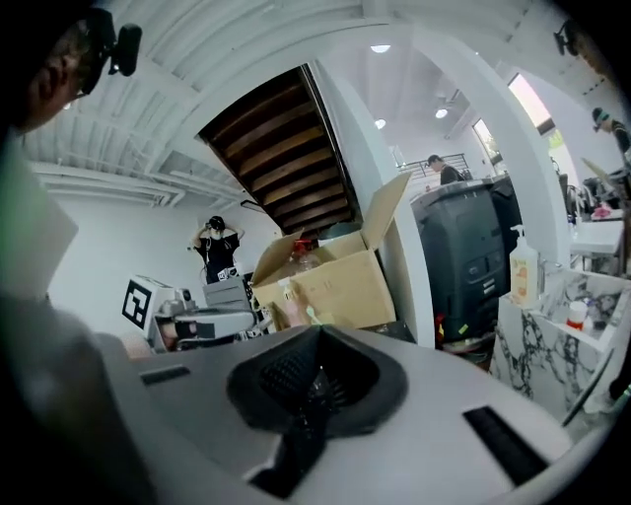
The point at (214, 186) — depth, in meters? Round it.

The camera is 2.00 m from the point at (214, 186).

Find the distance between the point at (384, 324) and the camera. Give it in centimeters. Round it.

The depth is 48 cm.

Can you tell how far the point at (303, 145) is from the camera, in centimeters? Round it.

That's 148 cm.

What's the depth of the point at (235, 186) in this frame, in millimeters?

The depth is 2364 mm.

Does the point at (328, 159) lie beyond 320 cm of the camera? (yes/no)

no

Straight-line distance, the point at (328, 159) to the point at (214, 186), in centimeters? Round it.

About 185 cm, straight-line.

